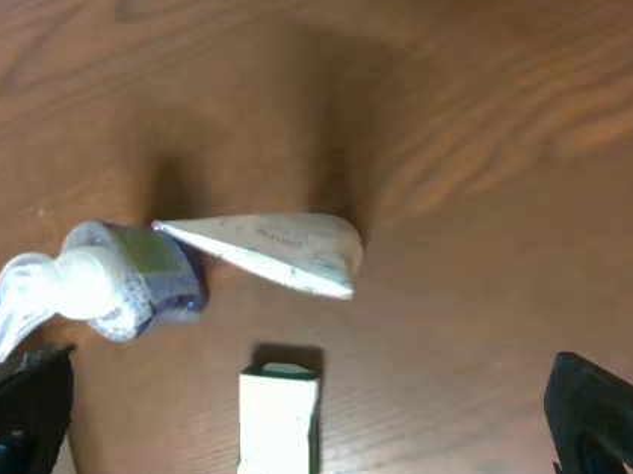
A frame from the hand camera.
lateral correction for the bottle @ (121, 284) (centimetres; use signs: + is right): -11.0
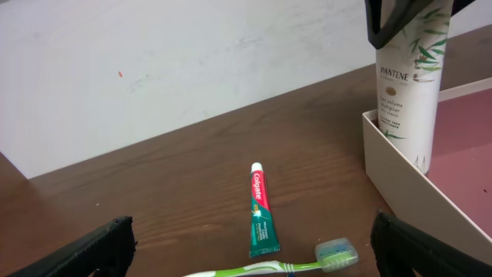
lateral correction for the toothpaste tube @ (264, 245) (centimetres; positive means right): 1.8
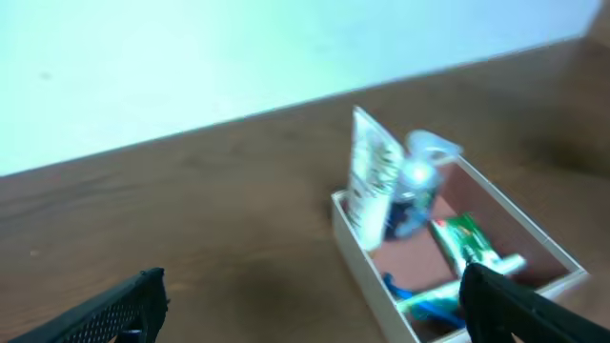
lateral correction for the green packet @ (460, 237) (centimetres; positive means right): 20.2
